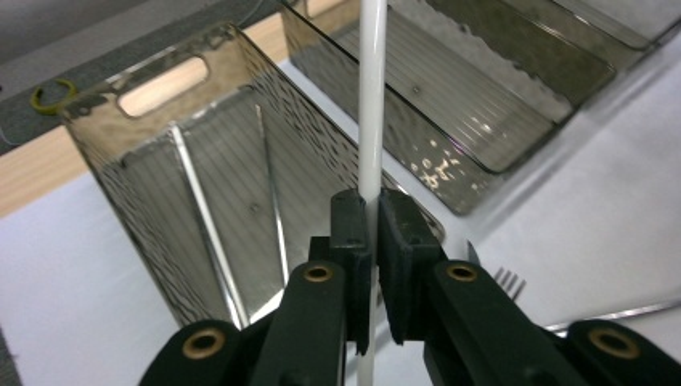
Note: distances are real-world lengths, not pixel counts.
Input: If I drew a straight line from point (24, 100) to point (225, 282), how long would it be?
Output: 1.512 m.
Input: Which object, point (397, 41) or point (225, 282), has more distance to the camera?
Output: Point (397, 41).
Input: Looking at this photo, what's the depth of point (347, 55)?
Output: 0.284 m.
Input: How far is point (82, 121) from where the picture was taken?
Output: 0.280 m.
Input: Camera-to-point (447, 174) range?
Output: 0.272 m.
